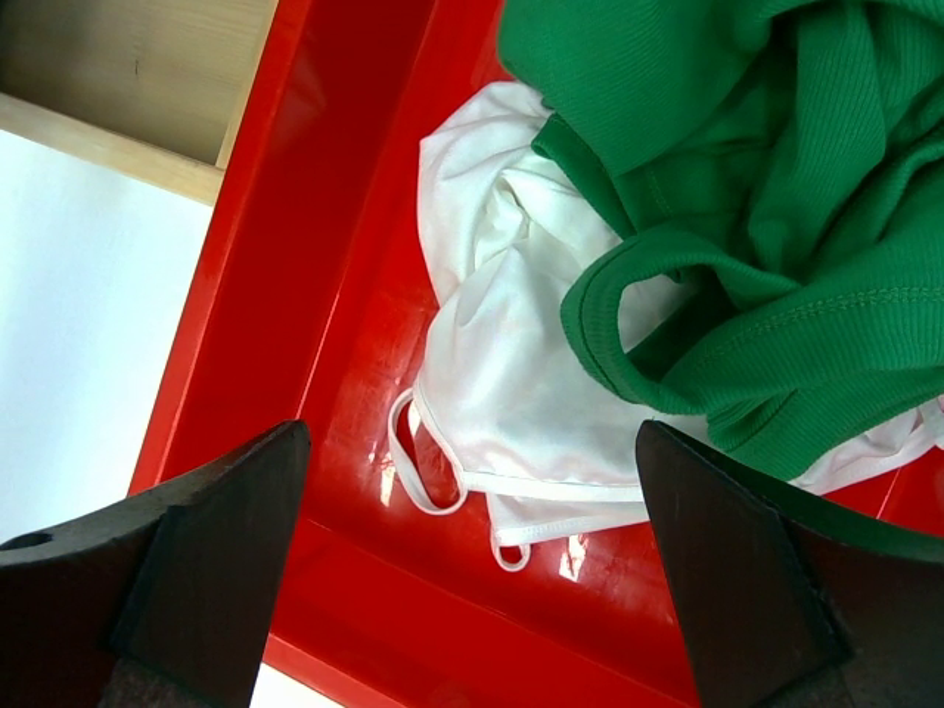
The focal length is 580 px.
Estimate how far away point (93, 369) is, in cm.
32.0
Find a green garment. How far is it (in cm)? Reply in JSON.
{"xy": [755, 140], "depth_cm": 19.8}
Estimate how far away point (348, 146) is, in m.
0.247
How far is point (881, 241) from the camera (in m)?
0.159
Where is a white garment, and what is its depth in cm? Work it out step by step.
Location: (533, 434)
Edge pixels: (420, 172), (590, 530)
Apparent size = √((590 − 420)² + (530 − 172)²) = 396 px
Physical size ≈ 16.5 cm
Depth = focal length × physical size ÷ apparent size = 580 × 16.5 ÷ 396 = 24.2 cm
